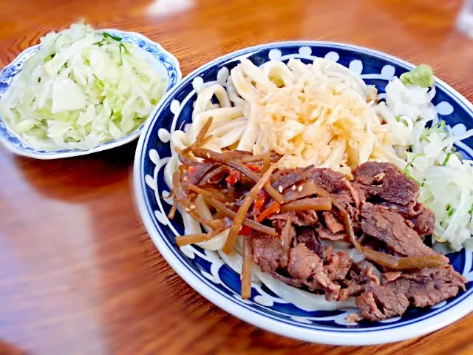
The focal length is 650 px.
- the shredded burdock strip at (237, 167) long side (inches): 2.5
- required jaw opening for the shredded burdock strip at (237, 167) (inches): 0.2
